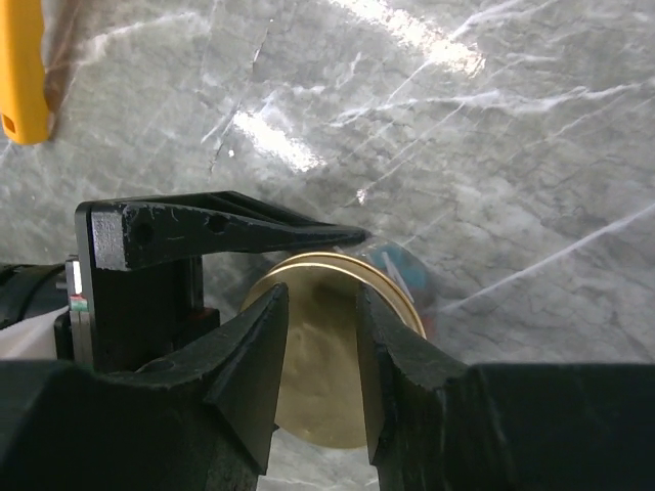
[request] How far back from the lens is the spot at column 239, row 275 in mm? Roughly is fine.
[reply] 258 mm
[request] Camera distance of the spot at column 640, row 62 in mm? Roughly is fine.
[reply] 152 mm
[request] For this image, determine the depth of the spot at column 249, row 168. Report lengths in mm. Roughly is fine.
[reply] 235 mm
[request] What distance separates the spot at column 404, row 204 from the camera in mm? Roughly is fine.
[reply] 203 mm
[request] Is distance camera to the spot at column 151, row 269 smaller than 200 mm? True or false?
[reply] True
[request] How far are the spot at column 151, row 269 and the spot at column 404, row 204 from each other in mm? Roughly is fine.
[reply] 120 mm
[request] What's the distance to the spot at column 599, row 448 from the camera position in mm? Roughly is fine.
[reply] 30 mm
[request] Is the spot at column 320, row 55 out past 400 mm from the camera? True or false?
[reply] False
